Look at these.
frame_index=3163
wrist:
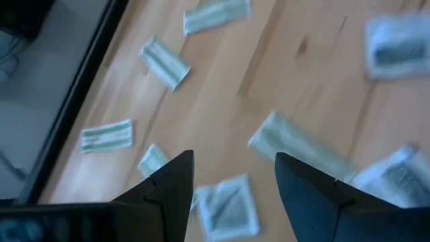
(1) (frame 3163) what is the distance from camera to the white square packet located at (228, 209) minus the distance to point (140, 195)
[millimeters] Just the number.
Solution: 150
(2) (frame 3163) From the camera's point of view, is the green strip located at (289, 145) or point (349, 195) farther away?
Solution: green strip located at (289, 145)
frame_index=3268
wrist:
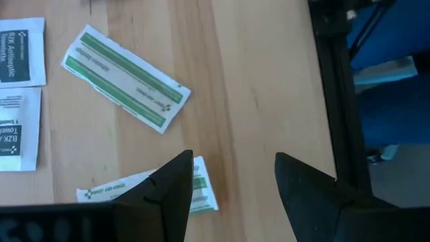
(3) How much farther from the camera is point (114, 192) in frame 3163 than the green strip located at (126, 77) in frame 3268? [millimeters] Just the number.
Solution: 125
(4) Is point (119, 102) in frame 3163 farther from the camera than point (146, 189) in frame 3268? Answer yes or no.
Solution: Yes.
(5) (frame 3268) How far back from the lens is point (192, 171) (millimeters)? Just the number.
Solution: 98
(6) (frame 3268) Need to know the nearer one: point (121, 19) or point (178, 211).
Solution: point (178, 211)
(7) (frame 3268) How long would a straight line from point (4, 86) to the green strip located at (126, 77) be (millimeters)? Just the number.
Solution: 85
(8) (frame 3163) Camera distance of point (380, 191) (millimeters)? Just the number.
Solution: 172
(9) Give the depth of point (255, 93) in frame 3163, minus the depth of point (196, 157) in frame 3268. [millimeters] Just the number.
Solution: 86
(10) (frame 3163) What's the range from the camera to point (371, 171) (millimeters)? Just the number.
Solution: 177
